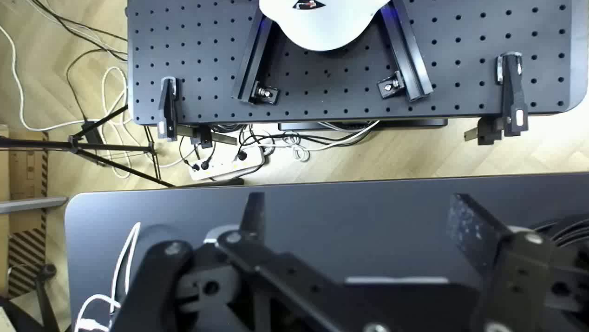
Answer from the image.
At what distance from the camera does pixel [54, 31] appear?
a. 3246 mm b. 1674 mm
b
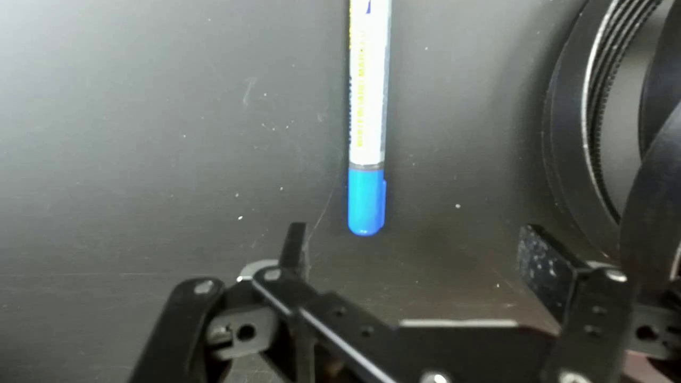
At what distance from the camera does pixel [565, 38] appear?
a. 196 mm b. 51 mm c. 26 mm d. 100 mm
a
